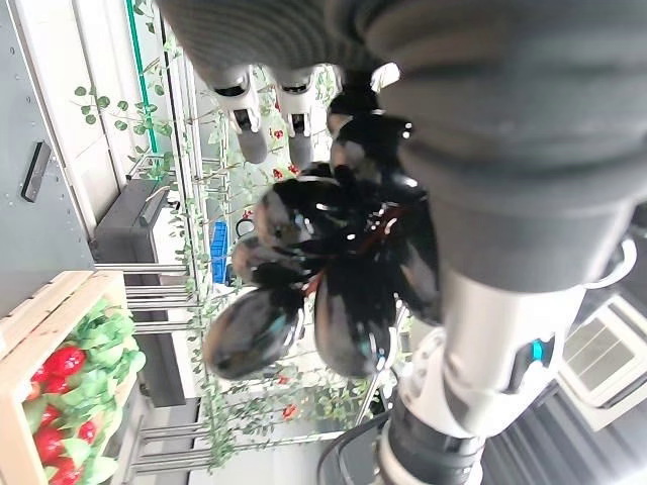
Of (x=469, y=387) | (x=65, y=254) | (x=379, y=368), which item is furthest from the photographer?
(x=65, y=254)

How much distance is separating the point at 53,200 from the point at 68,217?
0.066 meters

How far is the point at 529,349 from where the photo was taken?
0.200ft

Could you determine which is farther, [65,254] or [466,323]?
[65,254]

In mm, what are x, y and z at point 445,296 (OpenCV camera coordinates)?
(24, 7, 66)

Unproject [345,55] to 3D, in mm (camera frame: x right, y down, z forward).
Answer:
(3, -41, 63)

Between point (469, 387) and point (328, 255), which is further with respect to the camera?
point (328, 255)

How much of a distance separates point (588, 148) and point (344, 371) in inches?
4.10

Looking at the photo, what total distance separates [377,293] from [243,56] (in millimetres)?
70

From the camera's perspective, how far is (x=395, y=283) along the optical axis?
97 mm

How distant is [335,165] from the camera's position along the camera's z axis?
5.14 inches

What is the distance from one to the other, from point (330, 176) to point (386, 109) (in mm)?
80

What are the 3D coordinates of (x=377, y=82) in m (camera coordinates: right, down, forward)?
(0.021, -0.080, 0.142)

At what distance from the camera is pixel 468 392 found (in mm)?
73

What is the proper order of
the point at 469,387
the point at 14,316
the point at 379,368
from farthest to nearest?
the point at 14,316 > the point at 379,368 > the point at 469,387

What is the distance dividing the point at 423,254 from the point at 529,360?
35 mm

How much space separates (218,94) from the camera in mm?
100

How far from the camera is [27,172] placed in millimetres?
569

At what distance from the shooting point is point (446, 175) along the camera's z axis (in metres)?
0.048

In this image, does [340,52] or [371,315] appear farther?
[371,315]

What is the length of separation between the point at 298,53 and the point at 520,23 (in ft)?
0.139

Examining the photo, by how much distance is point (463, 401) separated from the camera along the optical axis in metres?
0.075

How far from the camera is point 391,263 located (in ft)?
0.313
